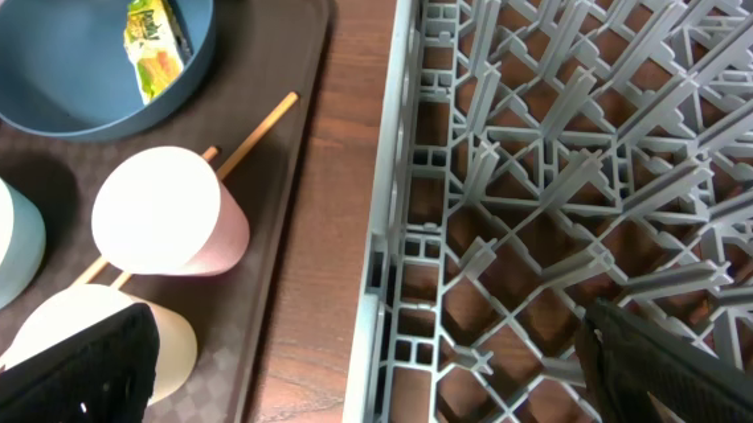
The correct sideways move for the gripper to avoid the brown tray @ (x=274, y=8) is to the right.
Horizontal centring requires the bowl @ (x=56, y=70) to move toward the right.
